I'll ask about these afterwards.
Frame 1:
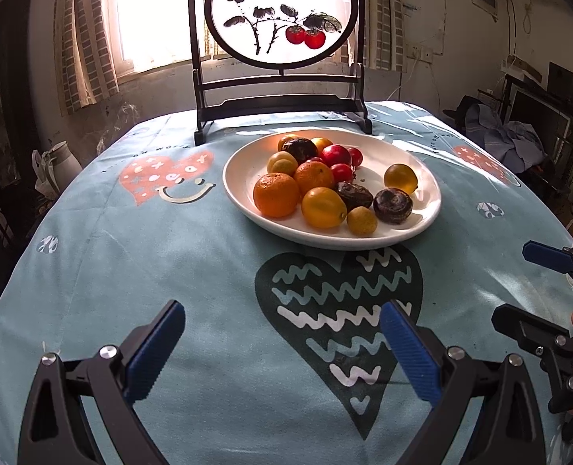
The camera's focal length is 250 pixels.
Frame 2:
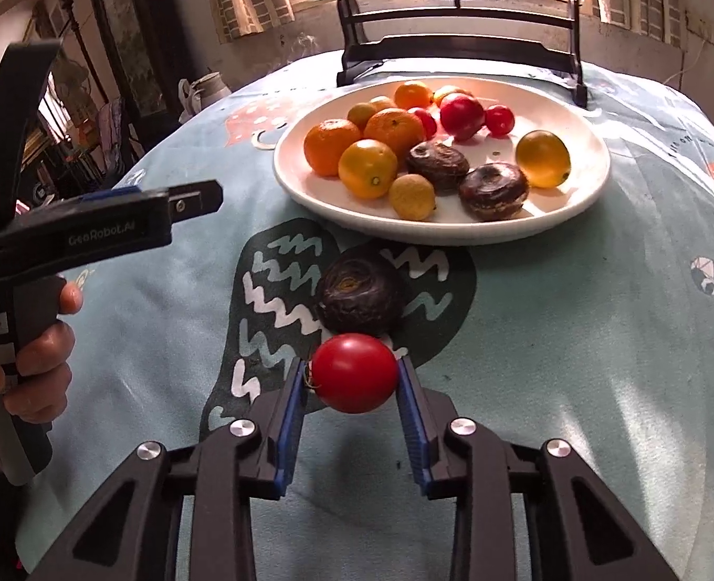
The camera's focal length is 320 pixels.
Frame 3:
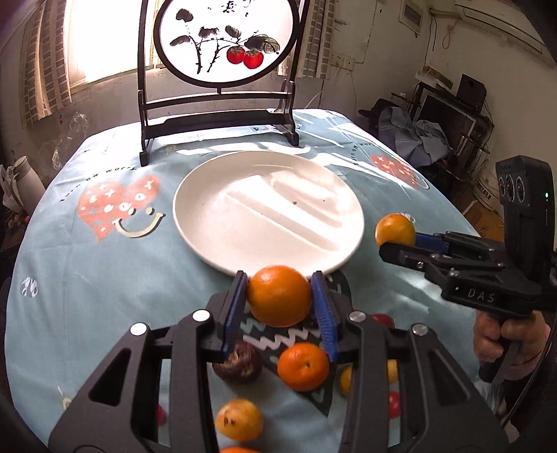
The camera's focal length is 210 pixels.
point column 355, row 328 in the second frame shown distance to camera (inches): 5.6
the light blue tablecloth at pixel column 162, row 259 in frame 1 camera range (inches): 8.3
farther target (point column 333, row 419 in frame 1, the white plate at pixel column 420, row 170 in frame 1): white plate at pixel column 420, row 170 in frame 1
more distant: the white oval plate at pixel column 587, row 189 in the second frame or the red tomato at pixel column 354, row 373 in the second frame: white oval plate
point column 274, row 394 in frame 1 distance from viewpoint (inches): 5.2
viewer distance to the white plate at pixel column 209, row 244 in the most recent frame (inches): 9.4
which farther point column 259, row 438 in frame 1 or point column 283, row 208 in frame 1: point column 283, row 208 in frame 1
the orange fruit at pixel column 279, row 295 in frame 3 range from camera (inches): 4.2
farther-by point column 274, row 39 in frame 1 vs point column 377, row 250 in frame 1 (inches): 6.2
